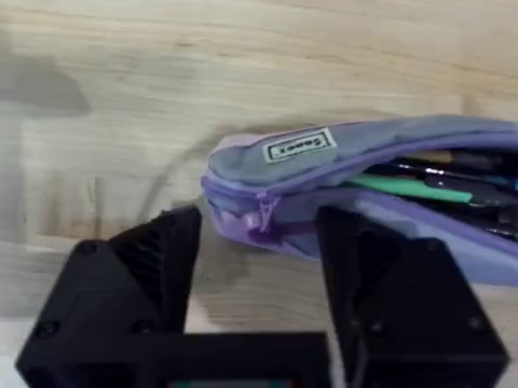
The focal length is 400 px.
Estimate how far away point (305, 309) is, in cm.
27.9
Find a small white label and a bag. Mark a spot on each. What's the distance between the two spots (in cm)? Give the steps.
Small white label: at (285, 149), depth ≈ 21.9 cm
Bag: at (277, 174), depth ≈ 20.8 cm
Difference across the image ≈ 1.5 cm
Depth difference = 21.9 - 20.8 = 1.1 cm
Distance = sqrt(difference across the image^2 + depth difference^2) = sqrt(1.5^2 + 1.1^2) = 1.9 cm
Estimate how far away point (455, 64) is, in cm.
27.4
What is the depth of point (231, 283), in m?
0.279
